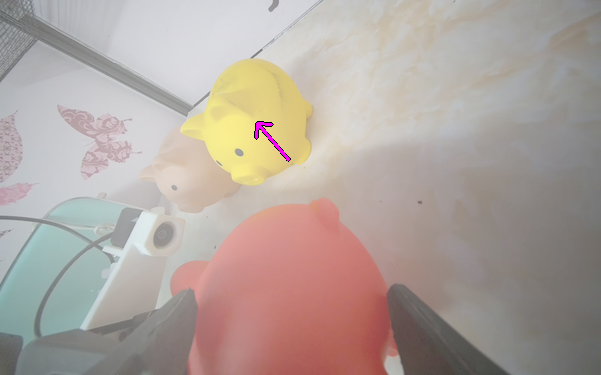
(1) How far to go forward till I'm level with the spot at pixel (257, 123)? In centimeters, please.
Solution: 11.6 cm.
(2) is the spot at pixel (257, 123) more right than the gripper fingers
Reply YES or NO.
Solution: NO.
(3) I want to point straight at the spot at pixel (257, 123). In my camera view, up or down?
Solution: Up.
